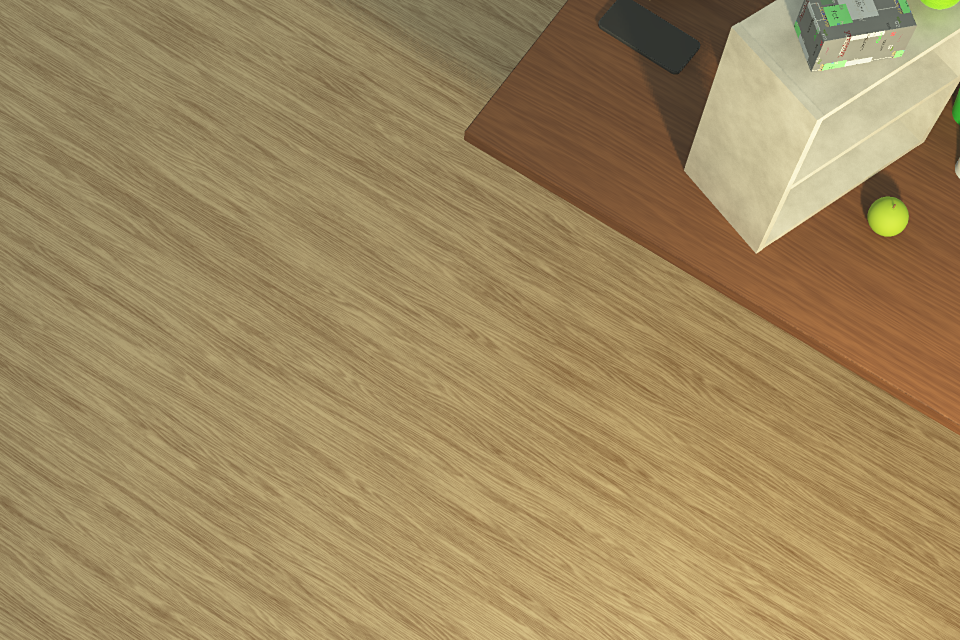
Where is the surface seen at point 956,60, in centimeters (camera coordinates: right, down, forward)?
(69.0, -37.6, 228.8)

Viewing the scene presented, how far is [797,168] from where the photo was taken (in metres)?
2.163

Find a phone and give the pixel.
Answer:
(649, 35)

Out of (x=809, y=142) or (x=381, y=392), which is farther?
(x=381, y=392)

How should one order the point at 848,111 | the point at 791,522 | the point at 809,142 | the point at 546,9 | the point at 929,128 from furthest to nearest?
the point at 546,9, the point at 791,522, the point at 929,128, the point at 848,111, the point at 809,142

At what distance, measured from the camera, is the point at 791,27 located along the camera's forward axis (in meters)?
2.102

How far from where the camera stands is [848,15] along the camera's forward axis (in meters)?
2.028

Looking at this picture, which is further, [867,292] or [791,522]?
[791,522]

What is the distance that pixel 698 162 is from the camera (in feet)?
7.836

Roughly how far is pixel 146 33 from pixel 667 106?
137.1 centimetres

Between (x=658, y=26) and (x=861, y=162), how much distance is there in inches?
15.40

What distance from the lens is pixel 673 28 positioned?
2543mm

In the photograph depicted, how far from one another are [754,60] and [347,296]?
1.260 m

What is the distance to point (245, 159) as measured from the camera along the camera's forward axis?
3264 millimetres

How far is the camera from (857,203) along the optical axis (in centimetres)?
243.5

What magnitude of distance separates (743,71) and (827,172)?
1.223 feet

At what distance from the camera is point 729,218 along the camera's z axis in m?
2.402

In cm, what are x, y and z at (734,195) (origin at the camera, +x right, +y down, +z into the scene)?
(37.8, -18.5, 234.8)
